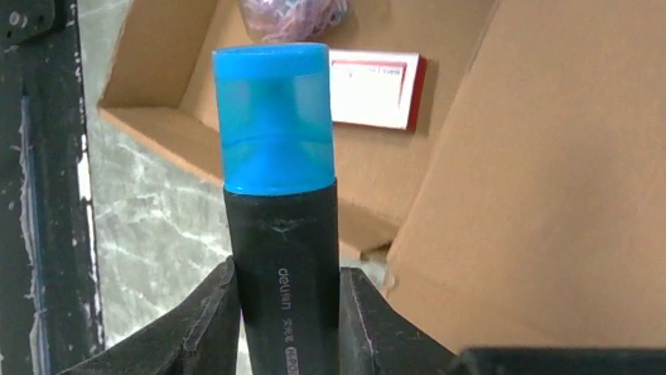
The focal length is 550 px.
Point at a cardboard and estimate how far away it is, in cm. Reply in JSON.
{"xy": [633, 179], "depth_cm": 19.7}
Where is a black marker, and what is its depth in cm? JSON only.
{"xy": [273, 86], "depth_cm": 11.7}
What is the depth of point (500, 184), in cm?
21.3
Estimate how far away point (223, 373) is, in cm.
10.6
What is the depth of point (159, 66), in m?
0.33
